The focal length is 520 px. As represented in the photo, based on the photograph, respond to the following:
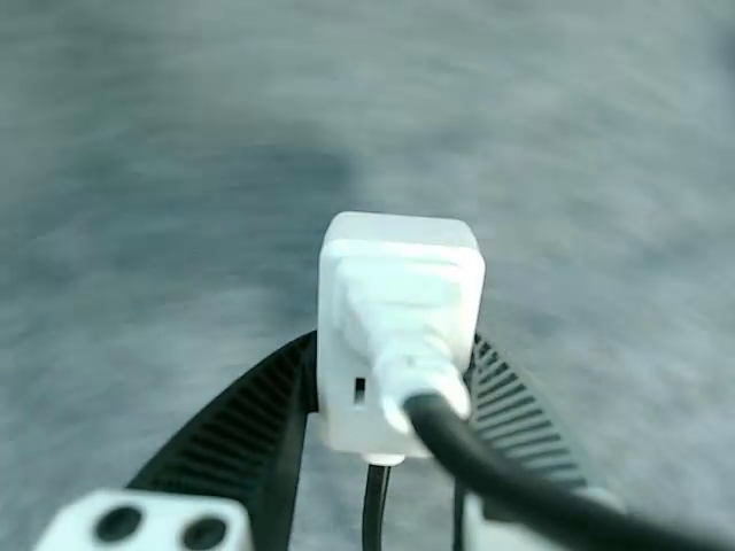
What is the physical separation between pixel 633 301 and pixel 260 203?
12.8cm

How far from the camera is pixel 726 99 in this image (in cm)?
13.5

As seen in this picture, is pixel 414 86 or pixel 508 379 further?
pixel 414 86

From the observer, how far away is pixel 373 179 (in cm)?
17.4

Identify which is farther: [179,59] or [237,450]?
[179,59]

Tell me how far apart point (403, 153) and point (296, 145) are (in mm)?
39

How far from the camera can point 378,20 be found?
6.35 inches

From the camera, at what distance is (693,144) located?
0.141 metres

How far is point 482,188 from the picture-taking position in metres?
0.163

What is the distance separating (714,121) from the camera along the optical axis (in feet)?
0.451

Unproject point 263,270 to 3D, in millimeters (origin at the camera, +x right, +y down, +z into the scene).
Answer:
(-39, -3, 196)

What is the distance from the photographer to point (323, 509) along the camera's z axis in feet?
0.686

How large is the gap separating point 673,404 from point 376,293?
0.110 meters

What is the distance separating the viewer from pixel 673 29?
5.30 inches

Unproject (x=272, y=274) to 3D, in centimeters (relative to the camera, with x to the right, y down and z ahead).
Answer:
(-3.6, -0.1, 19.5)

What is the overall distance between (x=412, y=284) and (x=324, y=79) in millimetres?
99
